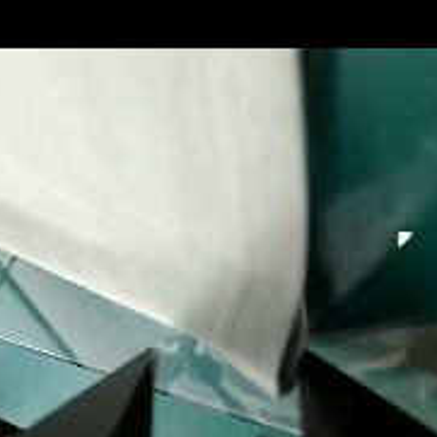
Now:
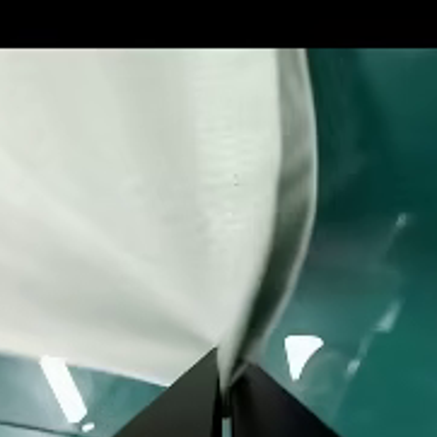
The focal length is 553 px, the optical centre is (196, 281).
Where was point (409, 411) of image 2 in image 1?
out of view
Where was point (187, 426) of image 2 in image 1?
on the gripper
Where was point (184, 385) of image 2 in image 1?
on the gripper
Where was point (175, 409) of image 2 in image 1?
on the gripper
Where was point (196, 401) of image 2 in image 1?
on the gripper
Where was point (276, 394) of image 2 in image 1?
on the gripper
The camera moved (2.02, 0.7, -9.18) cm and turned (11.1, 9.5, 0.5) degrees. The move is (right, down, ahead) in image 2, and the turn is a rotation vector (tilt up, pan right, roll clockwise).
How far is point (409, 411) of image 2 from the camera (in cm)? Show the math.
Same point in image 1: out of view, so can't triangulate
Estimated depth ≈ 23.5 cm
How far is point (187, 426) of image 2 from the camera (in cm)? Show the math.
Same point in image 1: it moves with the camera, so can't triangulate
Estimated depth ≈ 11.6 cm
